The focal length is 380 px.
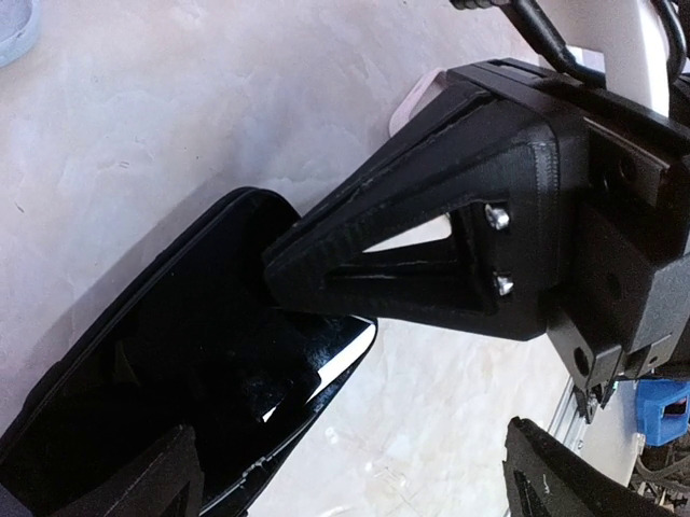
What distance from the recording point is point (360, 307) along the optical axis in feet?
0.34

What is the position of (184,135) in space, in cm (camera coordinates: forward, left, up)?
(11.9, 5.5, 4.3)

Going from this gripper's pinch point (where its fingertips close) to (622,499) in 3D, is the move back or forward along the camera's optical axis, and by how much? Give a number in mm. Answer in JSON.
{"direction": "back", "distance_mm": 46}

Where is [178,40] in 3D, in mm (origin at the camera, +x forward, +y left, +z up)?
(117, 63, 82)

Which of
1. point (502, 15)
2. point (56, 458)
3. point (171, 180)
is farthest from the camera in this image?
point (502, 15)

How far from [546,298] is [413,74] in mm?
159

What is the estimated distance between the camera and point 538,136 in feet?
0.21

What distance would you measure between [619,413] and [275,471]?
585 millimetres

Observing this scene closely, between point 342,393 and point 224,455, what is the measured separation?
59 mm

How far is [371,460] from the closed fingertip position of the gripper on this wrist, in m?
0.07

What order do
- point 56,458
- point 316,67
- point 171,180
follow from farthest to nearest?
point 316,67
point 171,180
point 56,458

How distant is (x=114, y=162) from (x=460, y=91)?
0.350 ft

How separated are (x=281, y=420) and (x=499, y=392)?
0.17 meters

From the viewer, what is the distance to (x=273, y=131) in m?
0.14

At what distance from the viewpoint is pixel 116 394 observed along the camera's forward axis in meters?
0.09

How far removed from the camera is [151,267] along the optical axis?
0.10 metres

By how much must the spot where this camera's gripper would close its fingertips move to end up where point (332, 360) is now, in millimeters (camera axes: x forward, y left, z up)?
(33, 6, 16)

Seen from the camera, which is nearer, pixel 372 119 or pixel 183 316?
pixel 183 316

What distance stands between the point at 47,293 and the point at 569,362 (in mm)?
147

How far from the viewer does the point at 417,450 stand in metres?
0.17

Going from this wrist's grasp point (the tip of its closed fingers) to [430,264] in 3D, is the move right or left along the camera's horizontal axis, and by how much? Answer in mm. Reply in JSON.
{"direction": "right", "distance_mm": 23}

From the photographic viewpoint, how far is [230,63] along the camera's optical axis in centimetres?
13.0

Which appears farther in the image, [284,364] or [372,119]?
[372,119]

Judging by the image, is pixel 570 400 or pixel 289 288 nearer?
pixel 289 288

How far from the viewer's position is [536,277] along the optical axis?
0.08 m

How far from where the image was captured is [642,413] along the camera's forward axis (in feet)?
1.73

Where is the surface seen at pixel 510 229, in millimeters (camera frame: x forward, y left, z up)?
(77, -36, 6)
